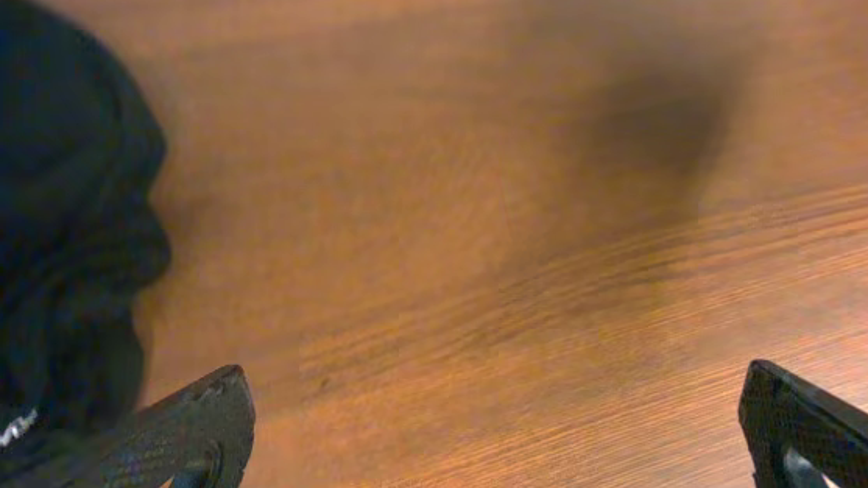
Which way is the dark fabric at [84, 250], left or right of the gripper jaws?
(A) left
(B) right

A

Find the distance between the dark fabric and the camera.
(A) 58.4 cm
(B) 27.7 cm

B

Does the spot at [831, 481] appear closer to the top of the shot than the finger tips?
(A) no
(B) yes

A

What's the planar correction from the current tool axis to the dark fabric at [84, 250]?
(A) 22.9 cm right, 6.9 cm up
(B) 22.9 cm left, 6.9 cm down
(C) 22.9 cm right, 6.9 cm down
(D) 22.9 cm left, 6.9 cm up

B

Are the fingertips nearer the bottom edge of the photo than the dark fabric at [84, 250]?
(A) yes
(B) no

A

